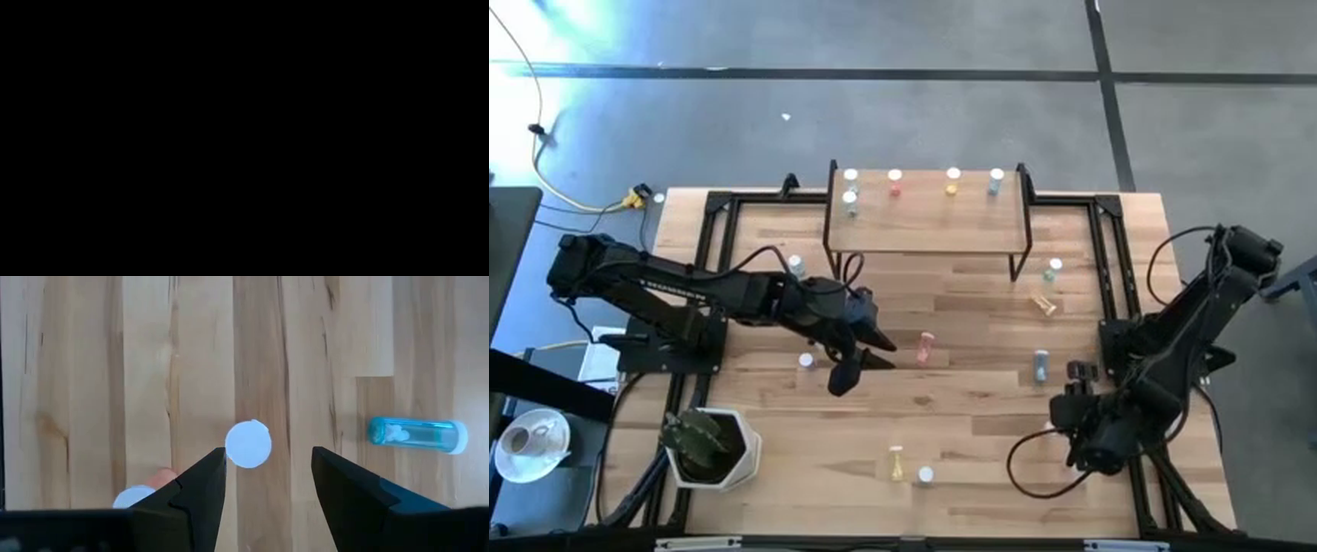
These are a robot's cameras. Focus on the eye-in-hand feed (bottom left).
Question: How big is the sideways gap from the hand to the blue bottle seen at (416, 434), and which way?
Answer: 4.8 inches right

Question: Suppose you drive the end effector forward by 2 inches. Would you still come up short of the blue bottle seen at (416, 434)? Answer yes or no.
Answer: Yes

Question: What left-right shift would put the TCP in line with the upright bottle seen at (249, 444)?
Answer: 0.4 inches left

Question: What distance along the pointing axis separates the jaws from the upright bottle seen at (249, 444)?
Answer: 1.0 inches

